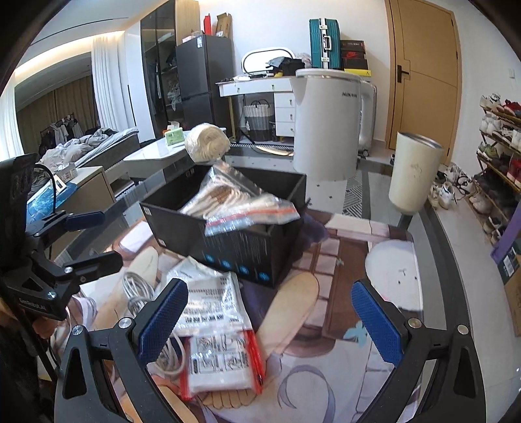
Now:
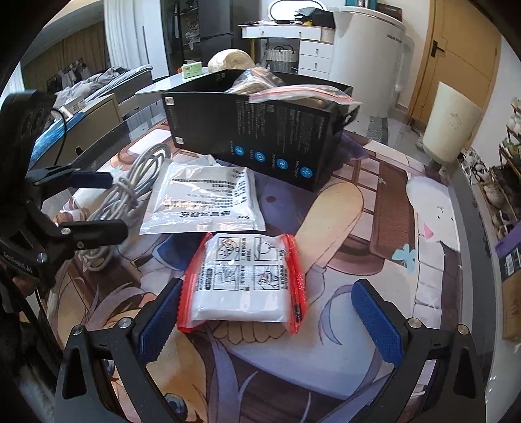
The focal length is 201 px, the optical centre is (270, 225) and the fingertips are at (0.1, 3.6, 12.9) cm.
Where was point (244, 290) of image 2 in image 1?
[219, 370]
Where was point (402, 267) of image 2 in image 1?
[353, 344]
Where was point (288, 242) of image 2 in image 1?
[248, 335]
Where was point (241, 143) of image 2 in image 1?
[209, 253]
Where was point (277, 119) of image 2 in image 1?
[231, 238]
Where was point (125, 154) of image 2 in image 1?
[118, 247]
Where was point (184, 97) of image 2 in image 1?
[157, 211]
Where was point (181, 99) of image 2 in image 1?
[155, 212]
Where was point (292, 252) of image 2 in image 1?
[252, 342]
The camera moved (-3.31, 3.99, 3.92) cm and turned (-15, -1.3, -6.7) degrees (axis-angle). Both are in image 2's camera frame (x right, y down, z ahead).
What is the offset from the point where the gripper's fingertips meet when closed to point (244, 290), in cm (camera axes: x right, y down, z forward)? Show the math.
In image 1: (219, 370)
Lens distortion: too large to triangulate
Depth ≈ 9.3 cm
Right of the camera = (x - centre x) · depth / focal length = (244 - 270) · 9.3 / 201 = -1.2 cm
Down from the camera = (y - centre y) · depth / focal length = (290 - 225) · 9.3 / 201 = 3.0 cm
Offset = (right, down, depth) - fingertips = (-1.2, 3.0, 9.3) - (0.1, 3.6, 12.9) = (-1.3, -0.6, -3.6) cm
Between the fingers? maybe
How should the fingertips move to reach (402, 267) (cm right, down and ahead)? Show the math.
In image 1: (353, 344)
Lens distortion: too large to triangulate
Depth ≈ 12.4 cm
Right of the camera ≈ 9.9 cm
Down from the camera ≈ 3.2 cm
Offset = (right, down, depth) - fingertips = (9.9, 3.2, 12.4) - (0.1, 3.6, 12.9) = (9.8, -0.4, -0.5) cm
Between the fingers? no
